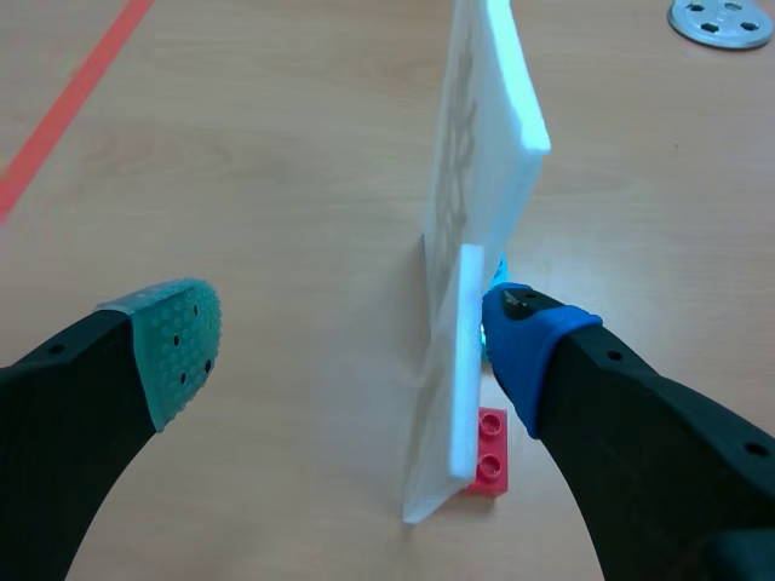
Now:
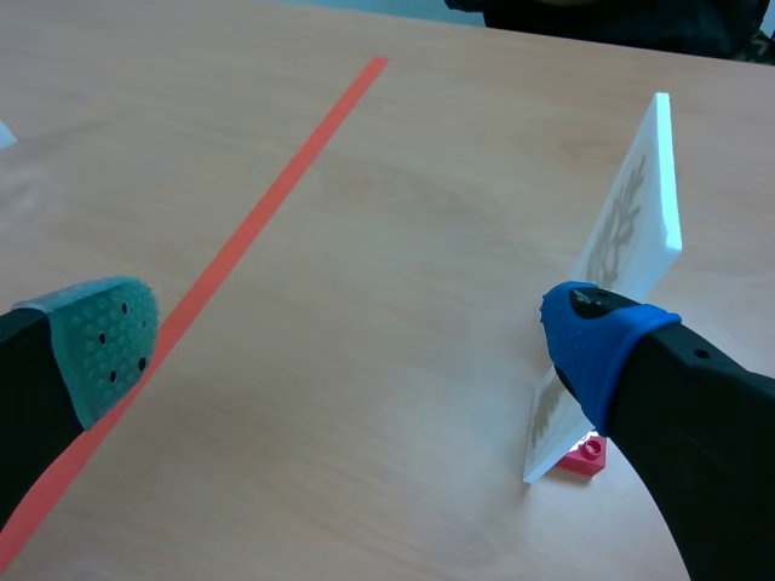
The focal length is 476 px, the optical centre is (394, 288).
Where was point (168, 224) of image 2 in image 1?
out of view
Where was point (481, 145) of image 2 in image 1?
[291, 83]
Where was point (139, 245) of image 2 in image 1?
out of view
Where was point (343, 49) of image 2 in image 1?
out of view
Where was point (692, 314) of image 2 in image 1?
[569, 247]
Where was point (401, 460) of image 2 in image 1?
[233, 539]
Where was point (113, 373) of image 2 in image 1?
on the gripper
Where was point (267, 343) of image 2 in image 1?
hidden
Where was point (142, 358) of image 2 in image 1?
on the gripper
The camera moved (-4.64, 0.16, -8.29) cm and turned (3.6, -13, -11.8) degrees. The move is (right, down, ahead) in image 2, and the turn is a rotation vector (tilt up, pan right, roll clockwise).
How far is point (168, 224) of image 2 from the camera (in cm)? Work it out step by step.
In image 1: out of view, so can't triangulate
Depth ≈ 40.7 cm
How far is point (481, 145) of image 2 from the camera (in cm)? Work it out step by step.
In image 1: (291, 83)
Lens distortion: small
Corrected for the turn = (291, 83) rotated by (-3.6, 13, 11.8) degrees = (440, 115)
Parallax in x = 440 - 481 = -41 px
Pixels from centre = 440 - 394 = 46 px
Depth = (focal length · move right - pixels from centre · move ahead) / parallax = (476 · (-4.64) - 46 · (-8.29)) / (-41) = (-2208.64 - (-381.34)) / (-41) = -1827.3 / (-41) = 44.6 cm
